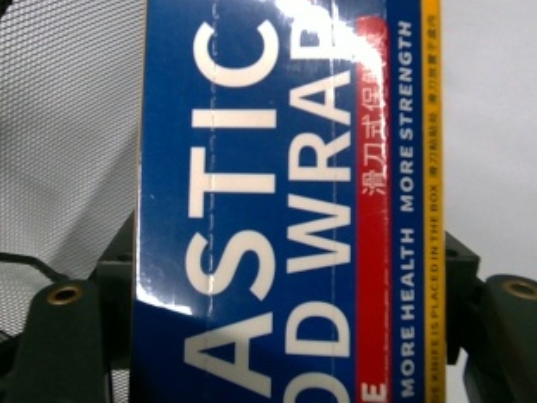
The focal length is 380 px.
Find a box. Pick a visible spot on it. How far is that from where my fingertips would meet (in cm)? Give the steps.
Where the fingertips would meet: pixel (269, 217), depth ≈ 11.2 cm
Box: pixel (289, 303), depth ≈ 6.5 cm
Ahead = object depth − fingertip depth = 6.5 − 11.2 = -4.7 cm
Right of the fingertips ≈ 0.0 cm
Down from the fingertips ≈ 1.2 cm
Straight-line distance = √(ahead² + right² + down²) = √((-4.7)² + 0.0² + 1.2²) = 4.9 cm
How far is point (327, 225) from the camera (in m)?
0.07
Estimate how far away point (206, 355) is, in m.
0.07
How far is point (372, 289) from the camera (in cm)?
6.4
